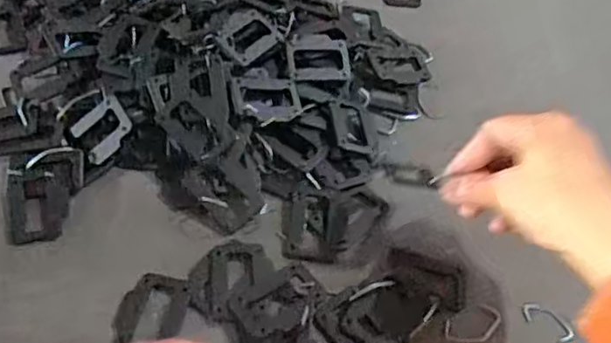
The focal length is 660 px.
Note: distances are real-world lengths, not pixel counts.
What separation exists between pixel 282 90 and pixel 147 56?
106mm

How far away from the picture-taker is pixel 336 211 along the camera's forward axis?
0.450 meters

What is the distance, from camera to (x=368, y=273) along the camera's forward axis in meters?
0.419

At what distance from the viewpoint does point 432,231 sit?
442mm

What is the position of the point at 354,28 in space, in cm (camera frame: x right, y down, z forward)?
(4.1, -12.1, 55.6)

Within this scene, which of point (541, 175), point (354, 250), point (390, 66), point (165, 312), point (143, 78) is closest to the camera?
point (541, 175)

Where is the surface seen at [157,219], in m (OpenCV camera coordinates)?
(-0.098, 0.032, 0.436)

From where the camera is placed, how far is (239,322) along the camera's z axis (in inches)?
15.21

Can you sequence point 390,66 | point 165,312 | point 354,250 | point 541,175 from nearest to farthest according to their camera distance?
point 541,175 → point 165,312 → point 354,250 → point 390,66

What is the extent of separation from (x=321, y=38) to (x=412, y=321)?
0.777ft

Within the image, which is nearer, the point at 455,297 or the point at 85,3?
the point at 455,297

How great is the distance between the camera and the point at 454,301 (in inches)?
16.19

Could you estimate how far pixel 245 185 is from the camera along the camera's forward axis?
44.8 cm

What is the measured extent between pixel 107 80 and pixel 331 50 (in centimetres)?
17.3

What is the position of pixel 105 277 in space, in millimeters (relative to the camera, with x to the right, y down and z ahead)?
(-126, 67, 410)

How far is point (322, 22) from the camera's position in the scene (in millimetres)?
546

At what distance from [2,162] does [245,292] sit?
199 mm

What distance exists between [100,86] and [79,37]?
0.055 m

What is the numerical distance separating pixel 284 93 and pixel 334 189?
83mm

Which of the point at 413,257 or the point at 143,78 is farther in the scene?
the point at 143,78

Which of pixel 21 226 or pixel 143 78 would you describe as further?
pixel 143 78

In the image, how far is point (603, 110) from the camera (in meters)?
0.574

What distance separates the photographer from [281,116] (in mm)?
474
